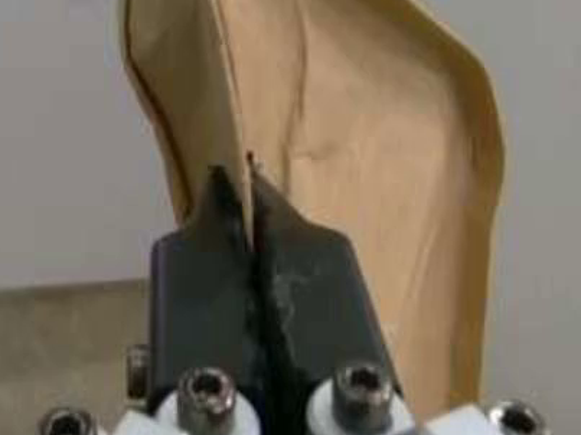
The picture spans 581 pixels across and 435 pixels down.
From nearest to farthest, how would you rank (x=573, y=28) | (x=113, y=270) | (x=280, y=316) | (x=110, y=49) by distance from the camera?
1. (x=280, y=316)
2. (x=110, y=49)
3. (x=113, y=270)
4. (x=573, y=28)

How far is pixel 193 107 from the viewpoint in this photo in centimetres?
14.8

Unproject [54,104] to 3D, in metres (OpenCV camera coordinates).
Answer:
(-0.346, -0.125, 0.987)

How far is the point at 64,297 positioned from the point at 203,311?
111.1 cm

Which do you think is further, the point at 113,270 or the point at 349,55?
the point at 113,270

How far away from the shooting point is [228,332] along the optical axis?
0.341ft

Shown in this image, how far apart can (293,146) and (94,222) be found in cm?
100.9

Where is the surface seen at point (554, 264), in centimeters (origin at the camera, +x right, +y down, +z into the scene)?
(49.9, 6.7, 145.3)

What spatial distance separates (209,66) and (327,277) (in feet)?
0.151

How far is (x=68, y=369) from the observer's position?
3.350 feet

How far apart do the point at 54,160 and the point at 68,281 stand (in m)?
0.188

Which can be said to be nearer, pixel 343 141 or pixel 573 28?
pixel 343 141

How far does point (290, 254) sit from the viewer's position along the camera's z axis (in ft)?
0.391

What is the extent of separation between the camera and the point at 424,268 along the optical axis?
0.690 ft

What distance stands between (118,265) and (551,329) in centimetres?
83.8

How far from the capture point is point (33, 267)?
1072 millimetres

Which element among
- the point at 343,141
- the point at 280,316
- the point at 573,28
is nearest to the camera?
the point at 280,316

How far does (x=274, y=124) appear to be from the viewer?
0.594 feet

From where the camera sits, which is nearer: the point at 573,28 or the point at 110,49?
the point at 110,49

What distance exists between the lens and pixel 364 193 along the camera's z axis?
199 mm

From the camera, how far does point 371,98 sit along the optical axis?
0.202 meters

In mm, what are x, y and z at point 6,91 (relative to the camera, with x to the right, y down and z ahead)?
(-389, -131, 915)

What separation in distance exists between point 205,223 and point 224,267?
12 mm
